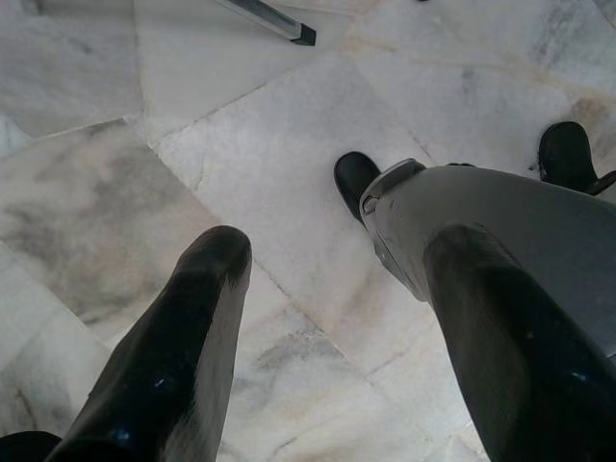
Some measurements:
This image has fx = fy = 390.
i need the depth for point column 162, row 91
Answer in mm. Approx. 568mm
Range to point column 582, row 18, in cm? Approx. 54.5cm
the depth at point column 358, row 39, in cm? Approx. 55.5cm
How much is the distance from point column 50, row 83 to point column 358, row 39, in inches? Approx. 18.2in
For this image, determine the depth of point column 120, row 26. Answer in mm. Approx. 550mm
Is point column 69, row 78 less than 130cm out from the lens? Yes
